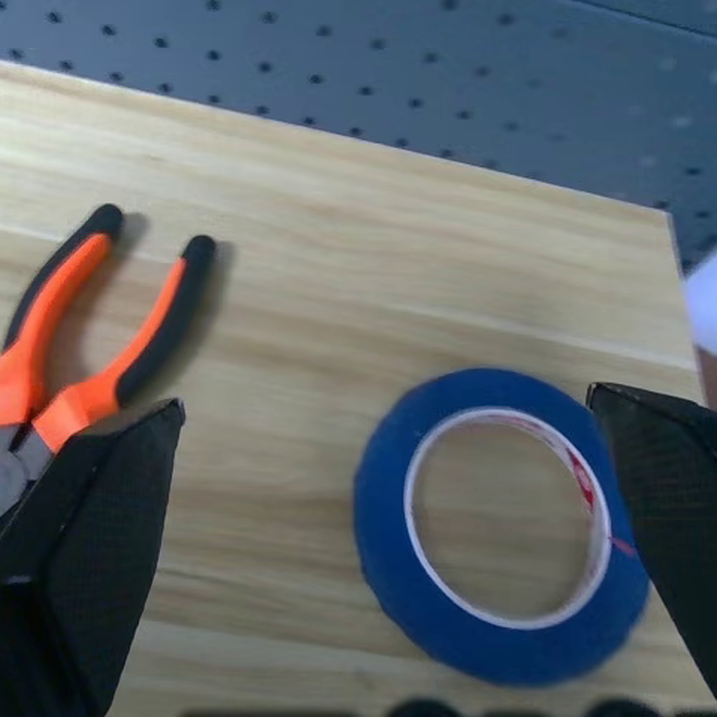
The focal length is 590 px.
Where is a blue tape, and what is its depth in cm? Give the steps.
Position in the image: (566, 643)
Edge pixels: (443, 377), (539, 685)
Size in pixels = √((539 − 443)² + (685 − 377)²) = 323 px
Actual size ≈ 10.5 cm
Depth = focal length × actual size ÷ size in pixels = 590 × 10.5 ÷ 323 = 19.2 cm
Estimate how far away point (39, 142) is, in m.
0.26
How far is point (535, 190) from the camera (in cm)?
30.3
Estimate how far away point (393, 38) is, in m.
0.25
